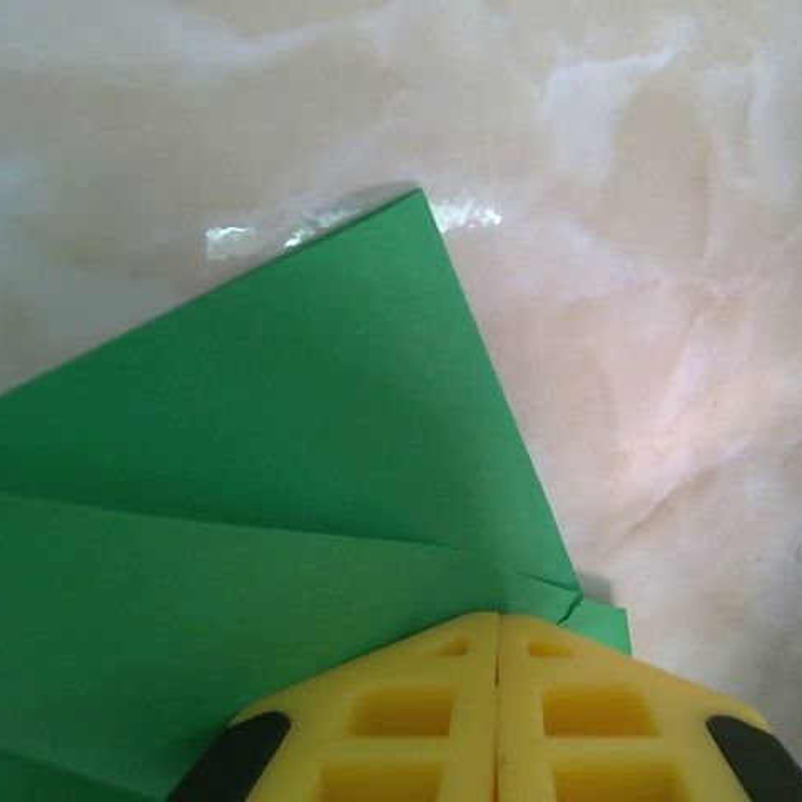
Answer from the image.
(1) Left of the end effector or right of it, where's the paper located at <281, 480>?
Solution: Left.
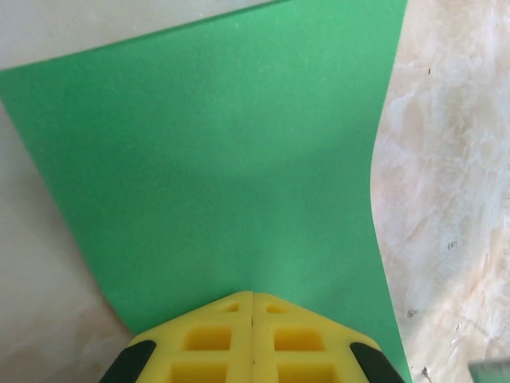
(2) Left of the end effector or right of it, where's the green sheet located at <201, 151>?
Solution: Left.
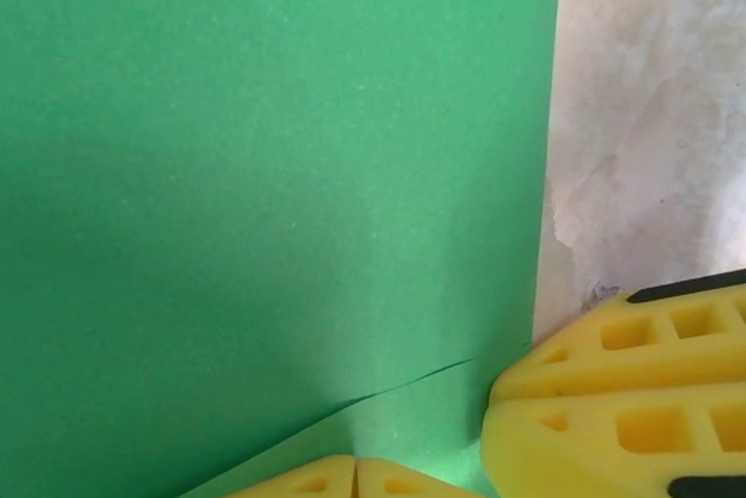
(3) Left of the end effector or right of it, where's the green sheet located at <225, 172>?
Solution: Left.
